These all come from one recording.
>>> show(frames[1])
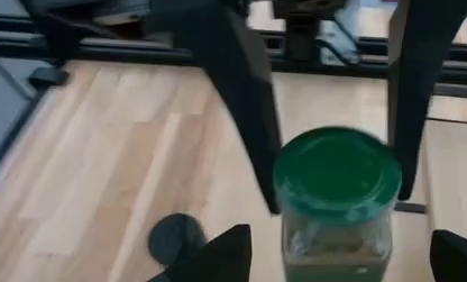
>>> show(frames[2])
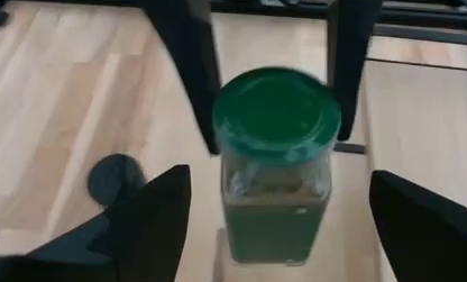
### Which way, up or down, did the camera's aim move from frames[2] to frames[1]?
up

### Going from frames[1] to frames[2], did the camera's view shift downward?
yes

